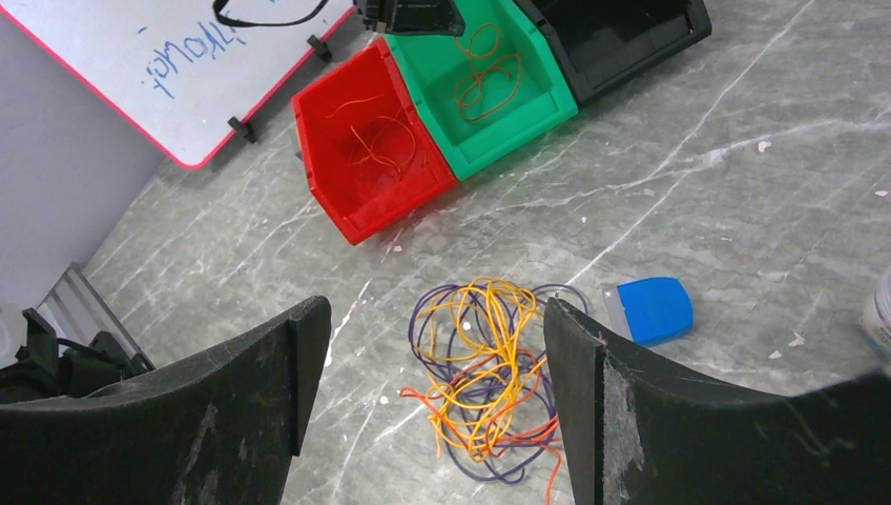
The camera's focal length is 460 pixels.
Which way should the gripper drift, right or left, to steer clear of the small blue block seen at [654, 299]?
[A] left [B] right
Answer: A
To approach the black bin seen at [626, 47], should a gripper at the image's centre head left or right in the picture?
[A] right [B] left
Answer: A
